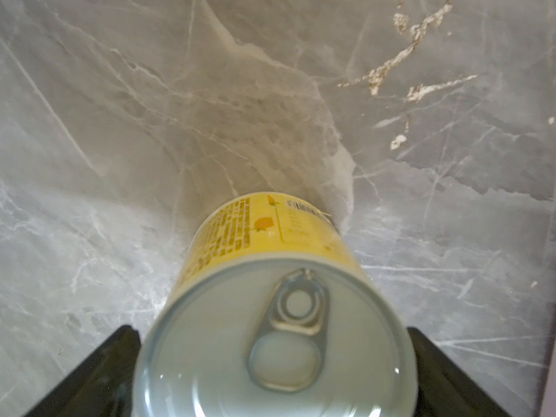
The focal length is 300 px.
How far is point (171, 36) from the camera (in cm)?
12.3
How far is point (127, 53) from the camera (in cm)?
12.3
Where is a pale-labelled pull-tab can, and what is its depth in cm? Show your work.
Pixel: (289, 339)
Endpoints: (280, 390), (296, 271)
Span in pixels = √((296 - 280)² + (390 - 271)²) = 120 px
Actual span ≈ 3.0 cm
Depth = focal length · actual span / span in pixels = 300 · 3.0 / 120 = 7.5 cm
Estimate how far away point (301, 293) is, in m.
0.08
